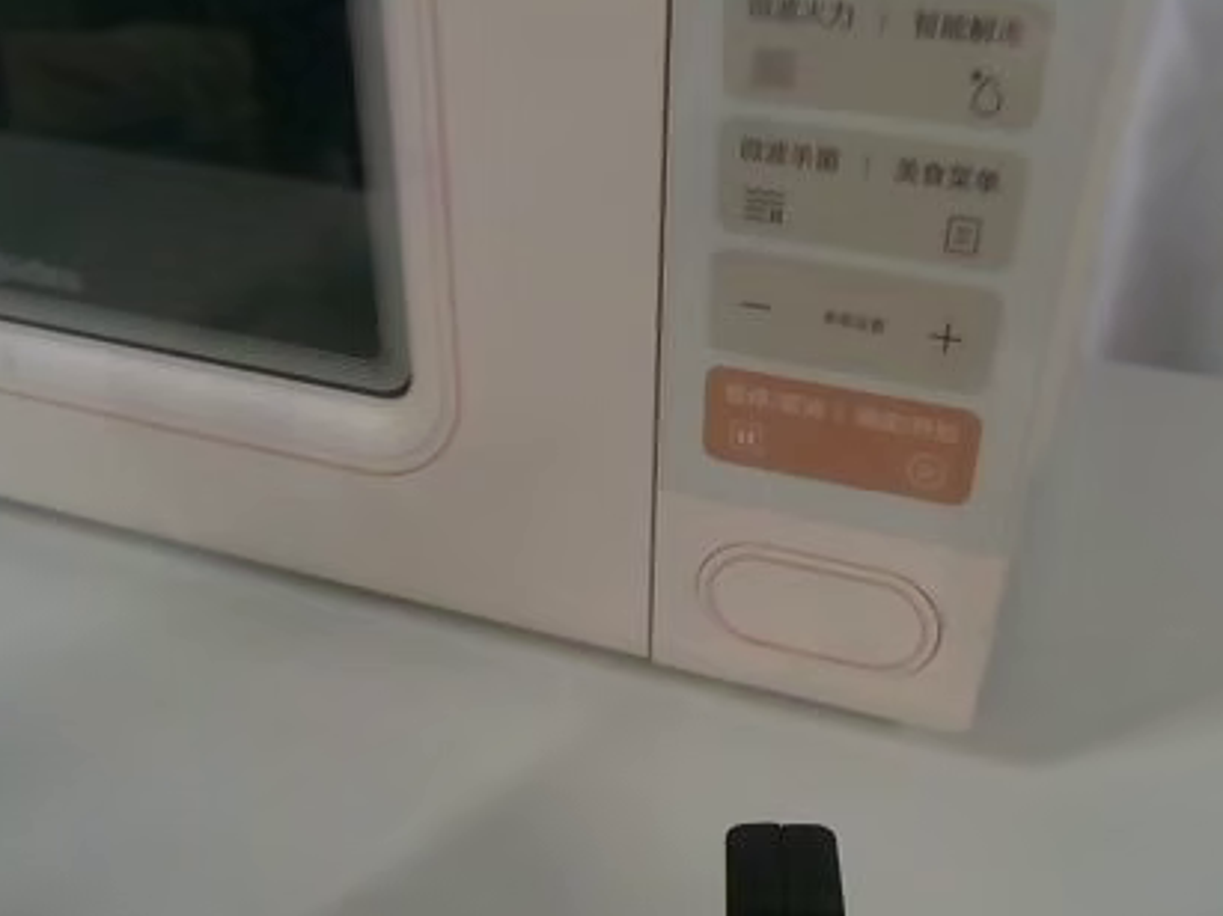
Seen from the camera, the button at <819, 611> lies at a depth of 272 mm.
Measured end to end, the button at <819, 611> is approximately 57 mm.
